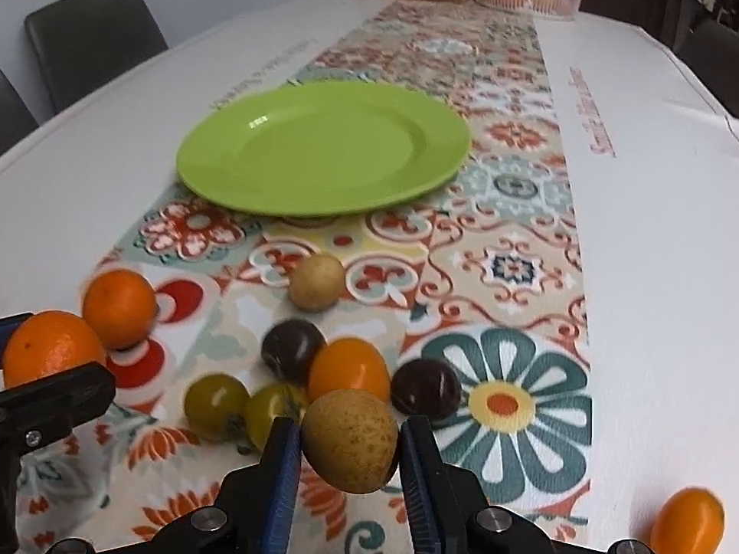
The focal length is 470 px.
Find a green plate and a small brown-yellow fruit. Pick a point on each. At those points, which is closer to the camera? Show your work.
Green plate: at (328, 147), depth: about 35.2 cm
Small brown-yellow fruit: at (349, 434), depth: about 11.3 cm
Comparison: 11.3 < 35.2
Closer to the camera: small brown-yellow fruit
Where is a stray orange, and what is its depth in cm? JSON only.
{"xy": [119, 303], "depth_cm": 20.8}
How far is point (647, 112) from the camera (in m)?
0.441
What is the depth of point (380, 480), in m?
0.115
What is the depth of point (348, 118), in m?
0.384
